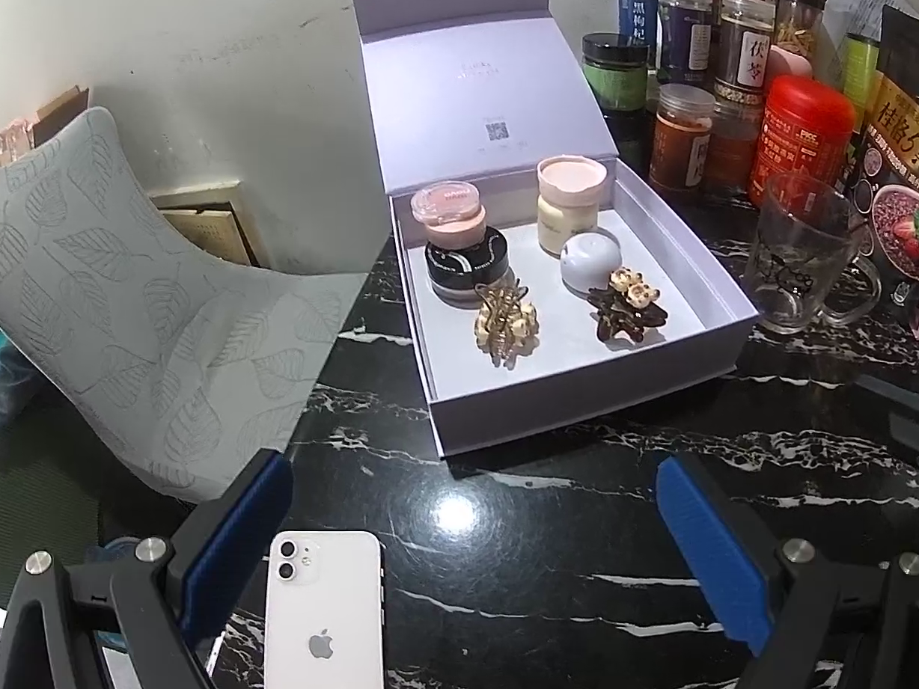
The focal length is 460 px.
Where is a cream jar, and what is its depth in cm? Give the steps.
Location: (572, 184)
Edges: (537, 205), (599, 205)
Apparent span = 599 - 537 = 62 px
Real span ~ 5.2 cm
Depth = focal length * real span / apparent span = 460 * 5.2 / 62 = 38.6 cm
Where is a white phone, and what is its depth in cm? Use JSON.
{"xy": [323, 640], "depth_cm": 19.7}
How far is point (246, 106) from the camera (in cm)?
66.5
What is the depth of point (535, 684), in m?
0.183
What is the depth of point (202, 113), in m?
0.683
